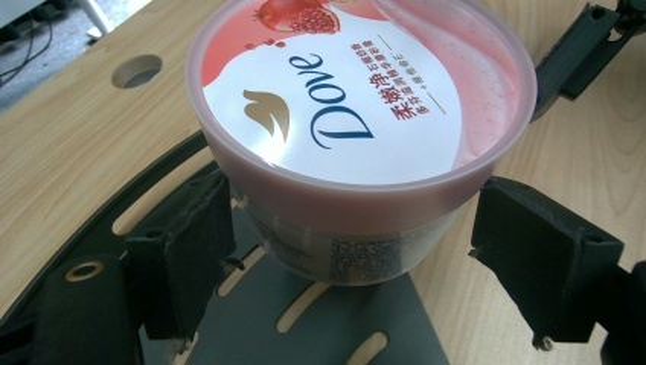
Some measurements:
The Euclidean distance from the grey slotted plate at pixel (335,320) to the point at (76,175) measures 9 inches.
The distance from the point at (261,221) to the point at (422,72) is 2 inches.
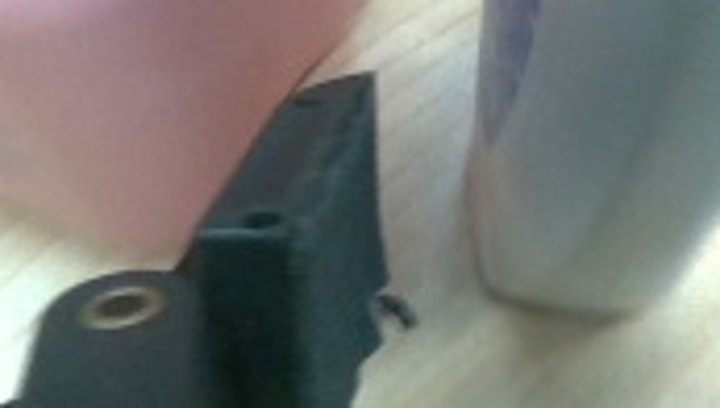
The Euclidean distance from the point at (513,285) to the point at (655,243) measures 1 inch.
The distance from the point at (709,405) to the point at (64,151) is 4 inches.
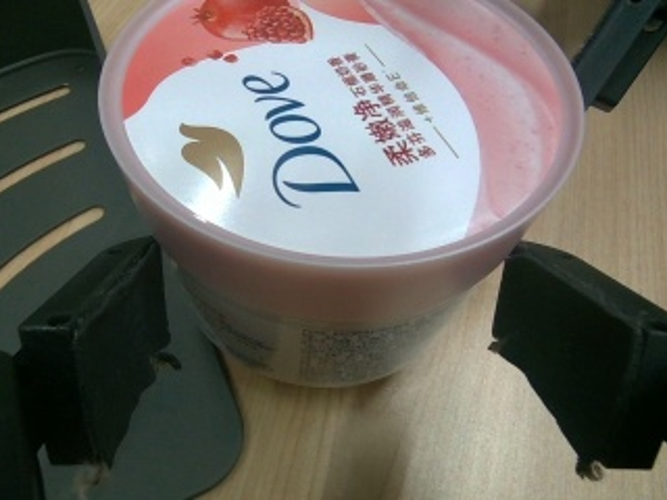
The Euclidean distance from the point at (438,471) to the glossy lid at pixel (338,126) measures 4 inches.
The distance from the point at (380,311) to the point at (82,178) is 6 inches.
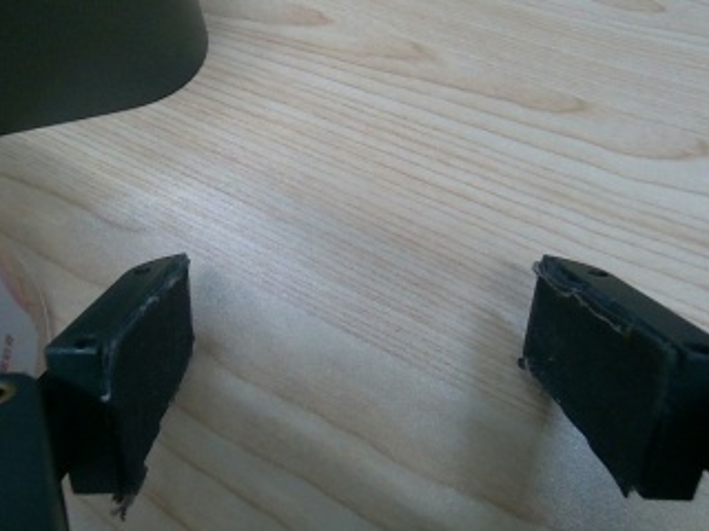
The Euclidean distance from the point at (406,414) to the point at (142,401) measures 2 inches.
